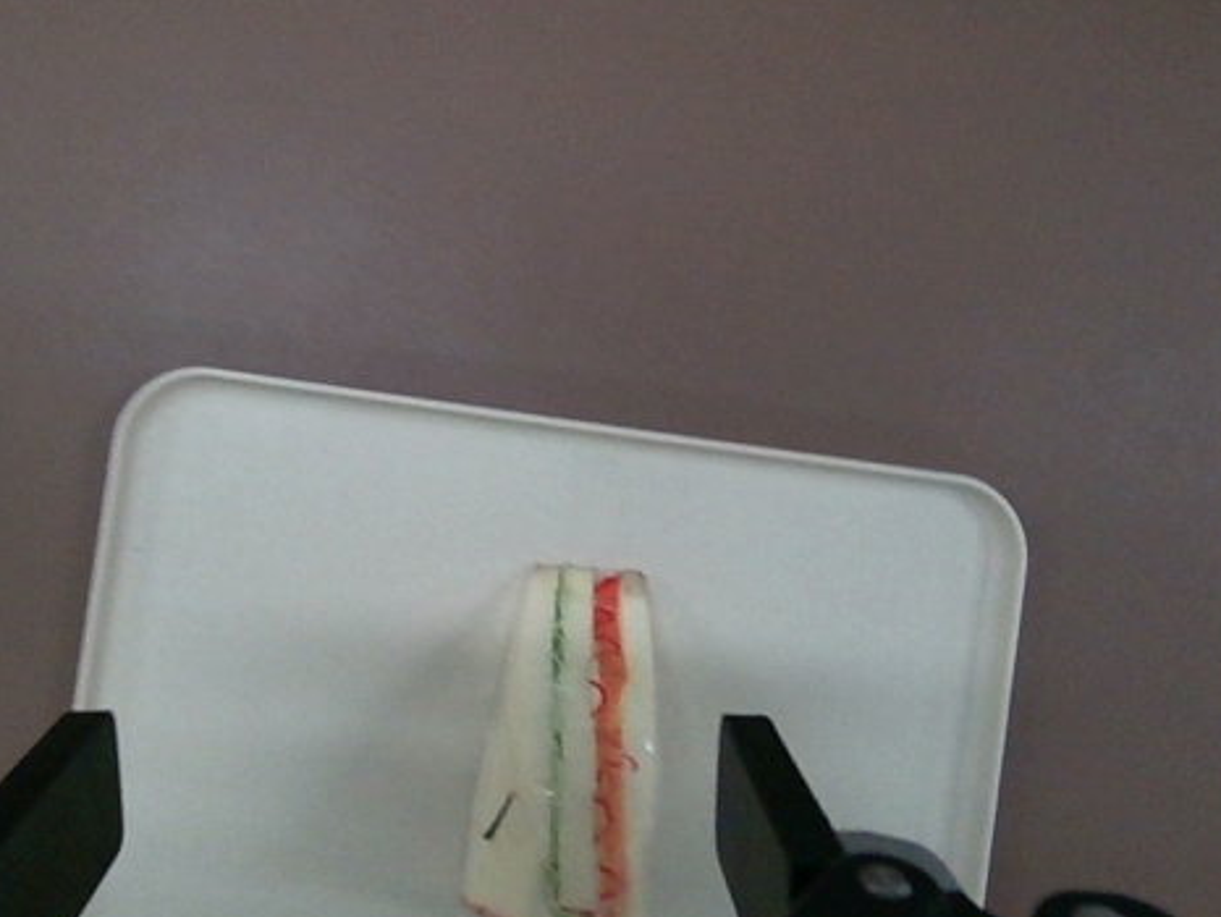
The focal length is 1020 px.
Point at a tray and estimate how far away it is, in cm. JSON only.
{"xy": [318, 548], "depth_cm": 41.5}
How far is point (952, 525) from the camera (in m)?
0.432
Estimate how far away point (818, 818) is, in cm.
11.8
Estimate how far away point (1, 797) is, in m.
0.122
